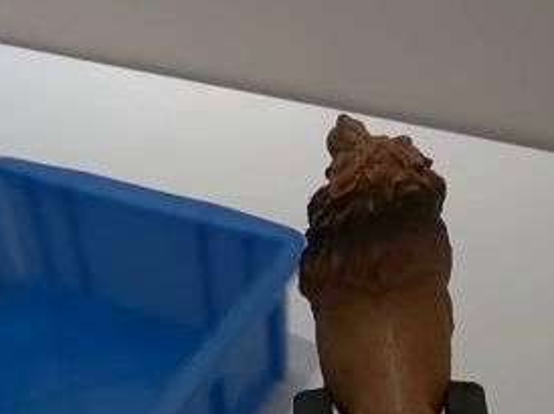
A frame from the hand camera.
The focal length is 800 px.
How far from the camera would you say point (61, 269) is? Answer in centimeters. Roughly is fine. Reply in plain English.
That's 42 centimeters.

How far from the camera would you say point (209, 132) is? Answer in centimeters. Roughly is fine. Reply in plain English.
That's 57 centimeters.

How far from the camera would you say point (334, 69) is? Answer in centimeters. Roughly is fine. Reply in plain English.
That's 59 centimeters.

